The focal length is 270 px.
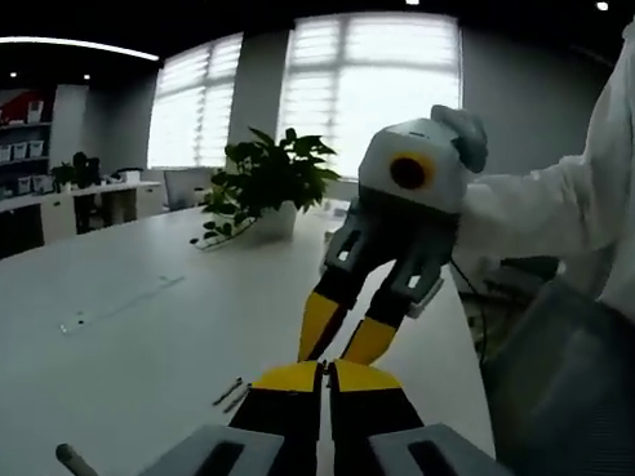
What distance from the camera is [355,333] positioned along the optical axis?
0.499 ft

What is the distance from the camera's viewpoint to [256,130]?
2.662 feet

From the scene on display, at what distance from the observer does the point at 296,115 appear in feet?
8.554

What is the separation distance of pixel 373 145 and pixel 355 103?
2552mm

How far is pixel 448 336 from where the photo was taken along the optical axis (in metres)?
0.398

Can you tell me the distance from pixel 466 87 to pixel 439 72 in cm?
29.5

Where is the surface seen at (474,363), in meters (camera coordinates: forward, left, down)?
(0.326, -0.231, 0.184)

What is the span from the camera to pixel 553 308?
23.8 centimetres

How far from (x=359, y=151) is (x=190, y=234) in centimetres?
198.2

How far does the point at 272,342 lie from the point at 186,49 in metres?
4.255

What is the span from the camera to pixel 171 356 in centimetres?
29.5

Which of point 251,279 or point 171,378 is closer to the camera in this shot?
point 171,378

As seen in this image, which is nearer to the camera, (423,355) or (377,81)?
(423,355)

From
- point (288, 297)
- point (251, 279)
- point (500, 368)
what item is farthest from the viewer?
point (251, 279)

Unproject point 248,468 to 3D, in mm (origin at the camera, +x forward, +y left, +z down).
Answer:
(43, 16, 51)

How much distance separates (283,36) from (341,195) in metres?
1.930

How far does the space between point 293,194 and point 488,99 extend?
86.06 inches

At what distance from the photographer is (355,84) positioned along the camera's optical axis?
7.667 feet

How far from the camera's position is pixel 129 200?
269.2cm

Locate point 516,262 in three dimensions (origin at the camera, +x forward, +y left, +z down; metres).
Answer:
(1.822, -1.647, 0.195)

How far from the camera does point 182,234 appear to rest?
83.9cm

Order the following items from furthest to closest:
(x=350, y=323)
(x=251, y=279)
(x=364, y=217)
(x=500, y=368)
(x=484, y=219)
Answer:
1. (x=251, y=279)
2. (x=350, y=323)
3. (x=500, y=368)
4. (x=484, y=219)
5. (x=364, y=217)

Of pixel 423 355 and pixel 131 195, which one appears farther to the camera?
pixel 131 195
